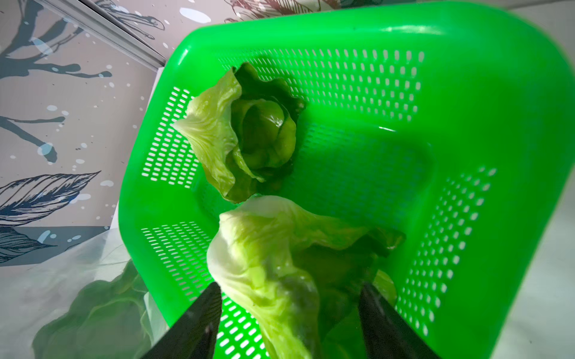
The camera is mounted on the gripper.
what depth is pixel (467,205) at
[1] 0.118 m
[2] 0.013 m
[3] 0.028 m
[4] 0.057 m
[1]
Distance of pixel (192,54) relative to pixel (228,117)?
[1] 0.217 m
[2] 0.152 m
[2]
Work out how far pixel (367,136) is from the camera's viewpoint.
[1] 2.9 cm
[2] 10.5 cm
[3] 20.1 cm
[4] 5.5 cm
[3]
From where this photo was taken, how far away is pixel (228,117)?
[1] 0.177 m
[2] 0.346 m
[1]
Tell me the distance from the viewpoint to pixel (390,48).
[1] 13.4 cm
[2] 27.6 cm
[1]
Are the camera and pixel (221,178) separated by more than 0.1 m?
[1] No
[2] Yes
[2]
